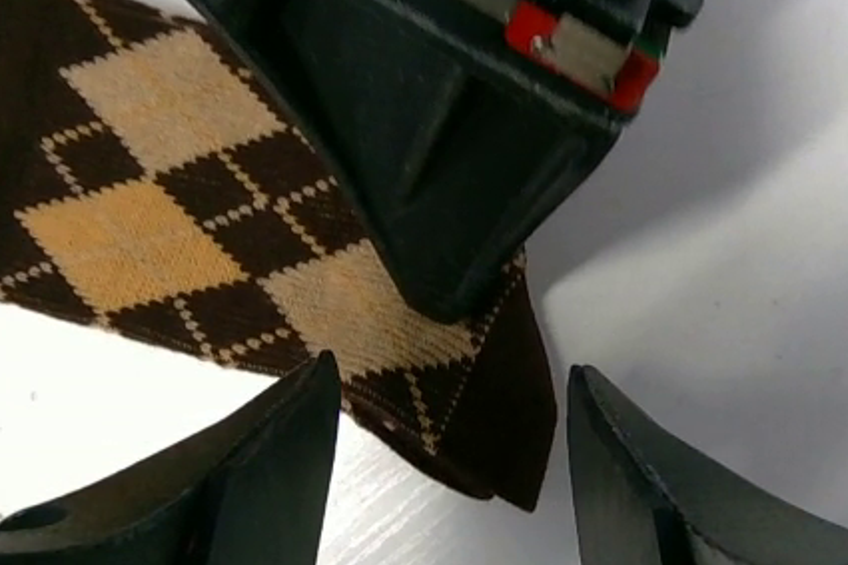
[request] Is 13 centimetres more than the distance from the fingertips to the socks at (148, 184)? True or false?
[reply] true
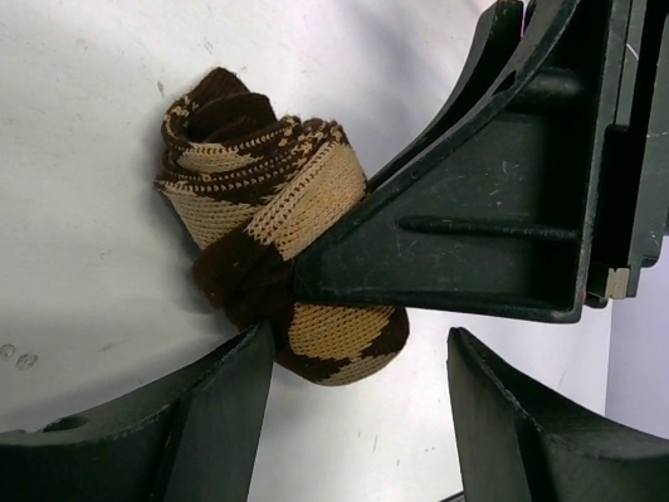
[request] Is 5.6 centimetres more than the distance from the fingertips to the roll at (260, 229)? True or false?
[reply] true
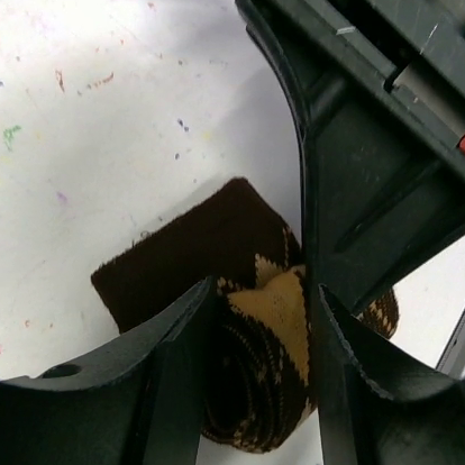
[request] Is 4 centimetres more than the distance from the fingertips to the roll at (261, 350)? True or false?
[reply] true
